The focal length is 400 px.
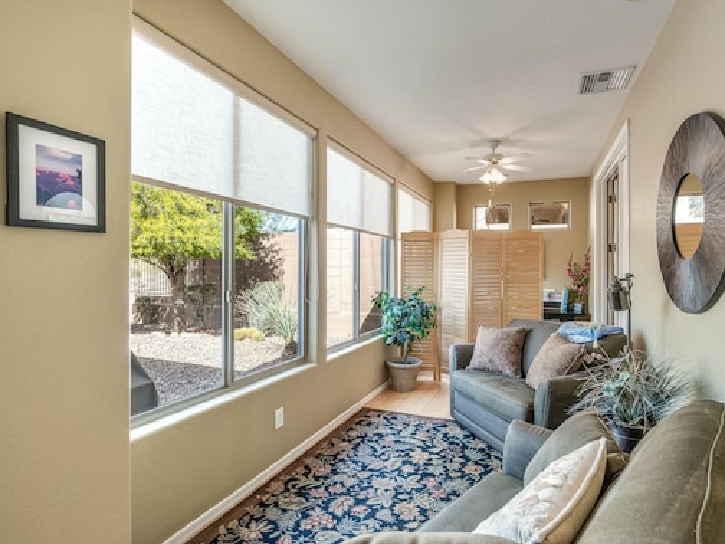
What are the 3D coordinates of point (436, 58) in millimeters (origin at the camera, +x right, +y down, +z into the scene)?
(495, -1398, 2597)

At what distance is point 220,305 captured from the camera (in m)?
2.40

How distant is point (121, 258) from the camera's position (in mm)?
1496

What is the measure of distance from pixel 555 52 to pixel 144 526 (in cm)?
337

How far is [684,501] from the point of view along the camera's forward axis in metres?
0.59

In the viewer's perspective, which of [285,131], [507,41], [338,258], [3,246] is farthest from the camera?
[338,258]

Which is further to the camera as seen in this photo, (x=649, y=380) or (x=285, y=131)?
(x=285, y=131)

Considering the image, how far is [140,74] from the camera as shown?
190 cm

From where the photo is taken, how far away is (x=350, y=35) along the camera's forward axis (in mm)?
2418

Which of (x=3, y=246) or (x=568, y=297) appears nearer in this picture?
(x=3, y=246)

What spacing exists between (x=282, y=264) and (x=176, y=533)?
163 cm

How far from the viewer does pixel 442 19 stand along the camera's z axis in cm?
219

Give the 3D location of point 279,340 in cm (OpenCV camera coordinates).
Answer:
(-57, 48, 290)

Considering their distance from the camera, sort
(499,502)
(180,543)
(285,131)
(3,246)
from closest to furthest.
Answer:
(3,246) → (499,502) → (180,543) → (285,131)

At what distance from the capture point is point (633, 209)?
266 centimetres

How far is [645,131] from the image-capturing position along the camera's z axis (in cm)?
243

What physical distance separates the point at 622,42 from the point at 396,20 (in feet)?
4.54

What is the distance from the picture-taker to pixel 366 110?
356cm

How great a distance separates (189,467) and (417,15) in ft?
8.62

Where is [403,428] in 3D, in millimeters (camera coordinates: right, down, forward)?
(356, 1306, 3319)

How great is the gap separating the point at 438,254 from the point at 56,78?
4.13m

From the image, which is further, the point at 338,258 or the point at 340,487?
the point at 338,258

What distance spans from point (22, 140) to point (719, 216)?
2.27 m
